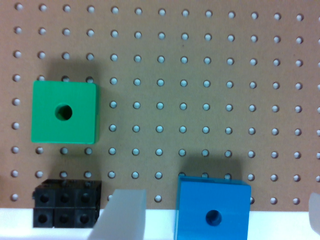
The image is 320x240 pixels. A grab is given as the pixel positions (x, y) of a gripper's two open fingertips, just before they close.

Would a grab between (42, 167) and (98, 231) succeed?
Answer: Yes

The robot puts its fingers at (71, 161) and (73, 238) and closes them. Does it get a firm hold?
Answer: Yes

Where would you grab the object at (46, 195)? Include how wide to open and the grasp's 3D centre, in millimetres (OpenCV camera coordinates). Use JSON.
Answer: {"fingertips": [[70, 229], [71, 170]], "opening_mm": 61, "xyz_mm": [-93, 84, 320]}

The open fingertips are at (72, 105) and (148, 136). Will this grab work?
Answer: No

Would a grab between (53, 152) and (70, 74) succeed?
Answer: Yes

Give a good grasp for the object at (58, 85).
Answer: [[29, 111], [109, 114]]

